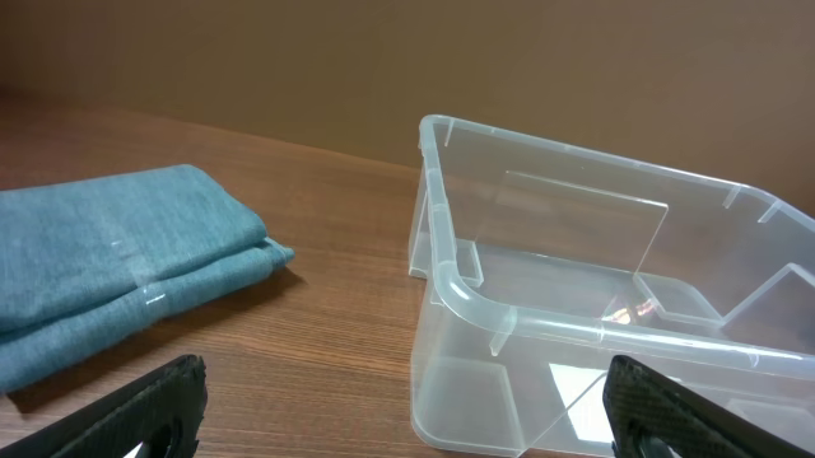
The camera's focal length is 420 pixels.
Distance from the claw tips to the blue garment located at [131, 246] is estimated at 284 millimeters.
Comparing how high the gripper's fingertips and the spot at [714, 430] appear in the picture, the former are higher.
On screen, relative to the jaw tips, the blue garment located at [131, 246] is higher.
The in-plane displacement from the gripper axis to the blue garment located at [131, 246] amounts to 200 millimeters left and 69 millimeters down.
